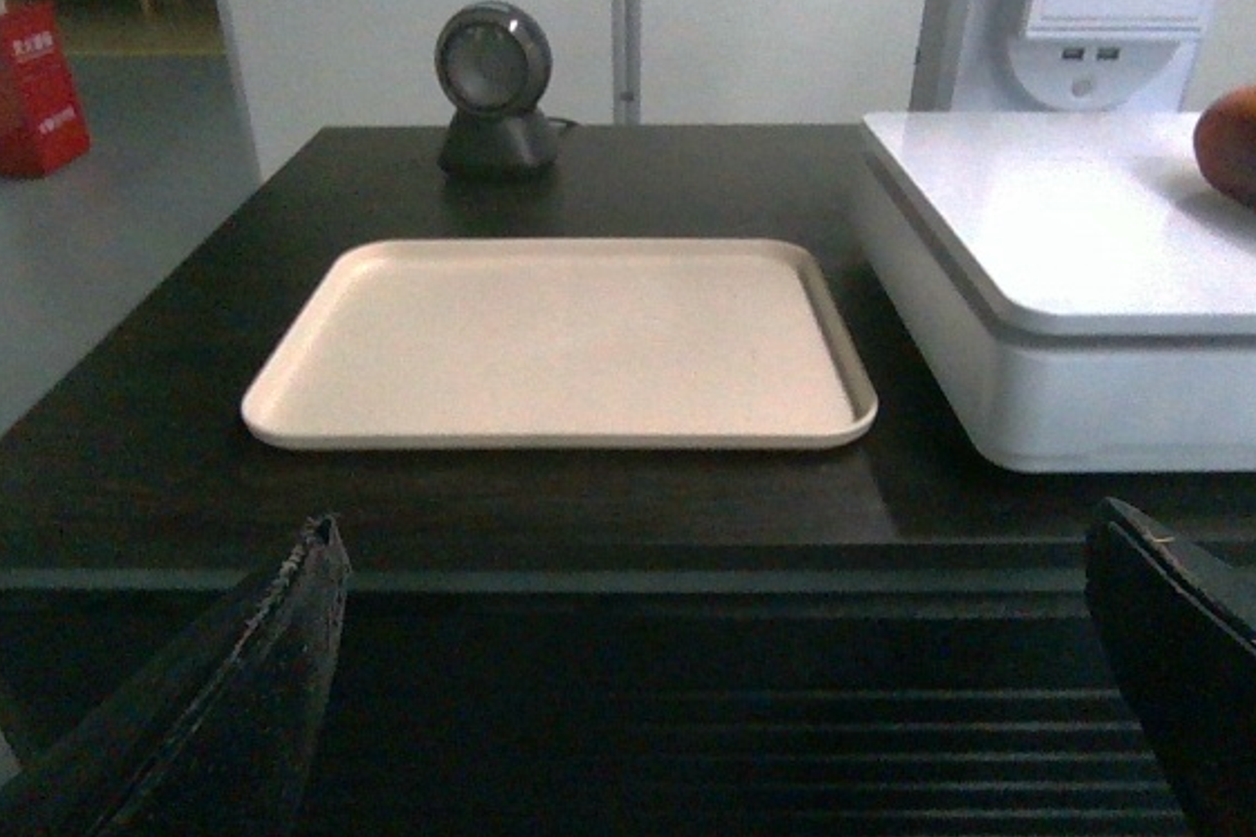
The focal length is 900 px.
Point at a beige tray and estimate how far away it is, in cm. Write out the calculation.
Pixel: (457, 341)
Endpoints: (278, 345), (849, 342)
Size in pixels = √((849 - 278)² + (345 - 342)²) = 571 px
Actual size ≈ 30.5 cm
Depth = focal length · actual size / size in pixels = 900 · 30.5 / 571 = 48.1 cm
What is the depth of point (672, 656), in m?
0.369
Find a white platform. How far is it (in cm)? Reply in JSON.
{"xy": [1060, 374], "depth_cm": 35.0}
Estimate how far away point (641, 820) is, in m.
0.410
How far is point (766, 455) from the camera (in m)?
0.406
